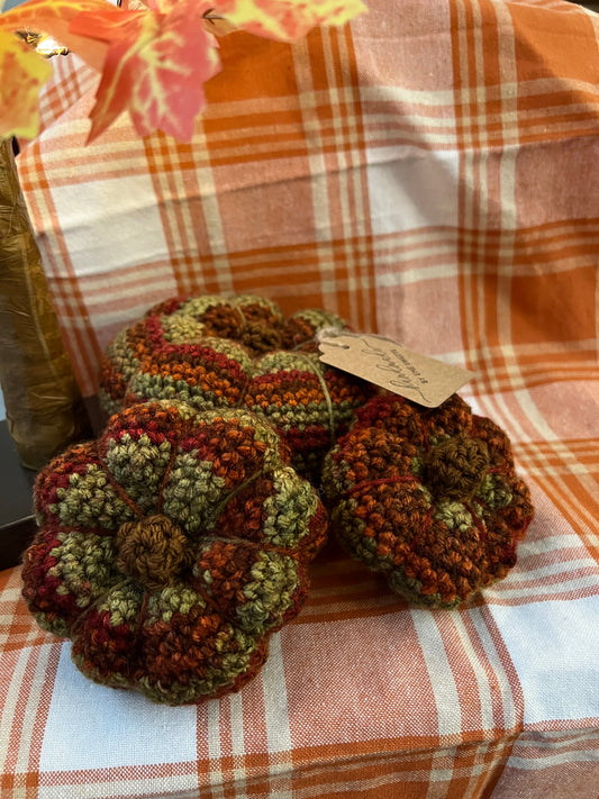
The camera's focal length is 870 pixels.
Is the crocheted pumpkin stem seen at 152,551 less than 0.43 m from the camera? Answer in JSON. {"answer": true}
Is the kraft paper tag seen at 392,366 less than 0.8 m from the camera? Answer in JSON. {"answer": true}
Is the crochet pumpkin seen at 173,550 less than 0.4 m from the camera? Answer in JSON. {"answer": true}
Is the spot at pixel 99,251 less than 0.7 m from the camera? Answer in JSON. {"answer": true}
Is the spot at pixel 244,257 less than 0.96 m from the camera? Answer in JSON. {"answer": true}
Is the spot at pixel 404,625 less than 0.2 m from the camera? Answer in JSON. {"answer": false}
